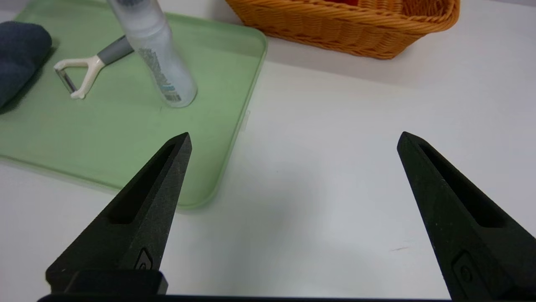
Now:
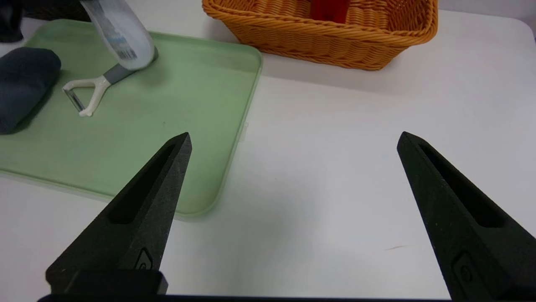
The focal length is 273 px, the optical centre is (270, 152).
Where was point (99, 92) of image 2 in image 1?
[92, 73]
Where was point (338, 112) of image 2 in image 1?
[346, 103]
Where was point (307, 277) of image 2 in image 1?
[307, 276]
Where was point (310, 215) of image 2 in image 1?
[312, 212]
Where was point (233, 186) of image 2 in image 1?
[232, 177]
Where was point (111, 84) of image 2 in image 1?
[105, 64]
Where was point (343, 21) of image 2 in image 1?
[355, 3]
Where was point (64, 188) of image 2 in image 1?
[54, 175]
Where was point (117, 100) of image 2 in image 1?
[112, 83]
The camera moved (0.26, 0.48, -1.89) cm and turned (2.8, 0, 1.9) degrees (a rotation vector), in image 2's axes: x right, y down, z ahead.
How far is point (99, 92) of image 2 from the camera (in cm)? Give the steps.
Match in image 1: (92, 73)
Lens distortion: small
With the camera's turn undone = (92, 73) rotated by (-2.8, 0, -1.9) degrees = (92, 93)
Shift in x = 92 - 99 = -7 px, too small to triangulate
Estimated depth ≈ 38.3 cm
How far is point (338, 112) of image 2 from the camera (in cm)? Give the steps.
Match in image 1: (346, 103)
Lens distortion: small
With the camera's turn undone = (346, 103) rotated by (-2.8, 0, -1.9) degrees = (344, 114)
Shift in x = 344 - 338 = 6 px, too small to triangulate
Estimated depth ≈ 37.0 cm
